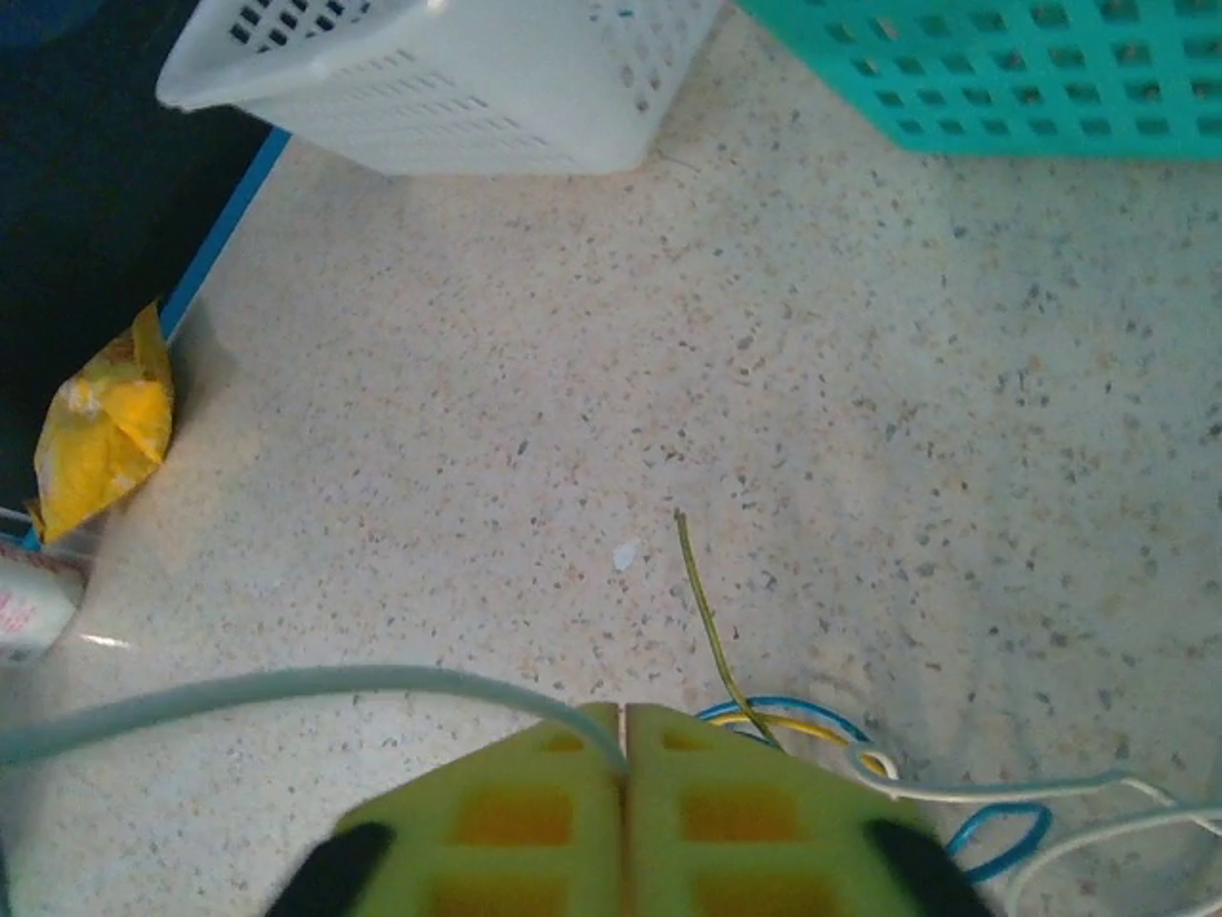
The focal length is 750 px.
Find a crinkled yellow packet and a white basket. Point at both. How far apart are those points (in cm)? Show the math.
Crinkled yellow packet: pixel (104, 440), depth: about 41.2 cm
White basket: pixel (409, 86), depth: about 23.8 cm
Difference across the image: about 24.3 cm
Depth difference = 41.2 - 23.8 = 17.4 cm
Distance = sqrt(difference across the image^2 + depth difference^2) = sqrt(24.3^2 + 17.4^2) = 29.9 cm
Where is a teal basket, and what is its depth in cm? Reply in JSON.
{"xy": [1003, 77], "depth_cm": 15.2}
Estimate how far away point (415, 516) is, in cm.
27.9
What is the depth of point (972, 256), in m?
0.187
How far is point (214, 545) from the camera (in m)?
0.363
